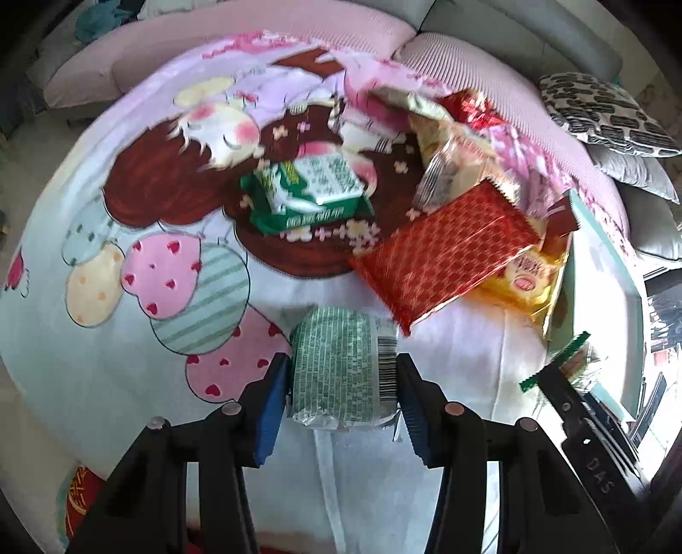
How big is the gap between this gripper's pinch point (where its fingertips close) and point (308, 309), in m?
0.04

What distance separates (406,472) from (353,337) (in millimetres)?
105

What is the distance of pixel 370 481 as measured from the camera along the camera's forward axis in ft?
0.43

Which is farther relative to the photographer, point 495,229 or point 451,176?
point 451,176

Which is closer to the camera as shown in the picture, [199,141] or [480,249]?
[480,249]

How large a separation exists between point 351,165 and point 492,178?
0.370 ft

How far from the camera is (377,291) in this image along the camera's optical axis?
150mm

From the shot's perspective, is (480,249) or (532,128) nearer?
(480,249)

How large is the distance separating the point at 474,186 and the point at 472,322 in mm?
100

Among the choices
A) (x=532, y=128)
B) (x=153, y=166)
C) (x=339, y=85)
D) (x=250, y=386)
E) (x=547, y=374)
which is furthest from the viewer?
(x=532, y=128)

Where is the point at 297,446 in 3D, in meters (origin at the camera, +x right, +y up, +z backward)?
(-0.025, -0.088, -0.131)

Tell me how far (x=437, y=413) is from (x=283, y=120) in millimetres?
241

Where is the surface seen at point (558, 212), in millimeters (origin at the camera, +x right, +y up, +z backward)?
(193, 71, -163)

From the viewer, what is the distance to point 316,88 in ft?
0.69

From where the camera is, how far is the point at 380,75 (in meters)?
0.25

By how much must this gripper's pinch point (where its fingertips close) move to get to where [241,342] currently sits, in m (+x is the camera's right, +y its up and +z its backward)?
(-0.057, 0.006, -0.011)

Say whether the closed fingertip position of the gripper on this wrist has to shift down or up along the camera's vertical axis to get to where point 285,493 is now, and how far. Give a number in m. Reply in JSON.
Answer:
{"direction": "down", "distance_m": 0.085}

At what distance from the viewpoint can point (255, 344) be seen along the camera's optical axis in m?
0.14

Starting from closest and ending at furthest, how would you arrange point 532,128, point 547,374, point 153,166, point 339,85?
1. point 547,374
2. point 153,166
3. point 339,85
4. point 532,128

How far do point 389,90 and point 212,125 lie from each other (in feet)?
0.57

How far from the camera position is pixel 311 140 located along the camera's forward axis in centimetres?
19.4

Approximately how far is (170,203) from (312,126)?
0.443ft

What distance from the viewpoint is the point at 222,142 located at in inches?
6.91

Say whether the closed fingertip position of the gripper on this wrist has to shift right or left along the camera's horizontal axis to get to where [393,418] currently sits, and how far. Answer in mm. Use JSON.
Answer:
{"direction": "right", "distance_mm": 23}

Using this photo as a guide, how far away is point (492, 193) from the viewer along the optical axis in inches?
5.92

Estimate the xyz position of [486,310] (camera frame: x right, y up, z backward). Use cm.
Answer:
(11.3, -1.3, -17.9)

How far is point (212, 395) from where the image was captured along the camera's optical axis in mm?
130
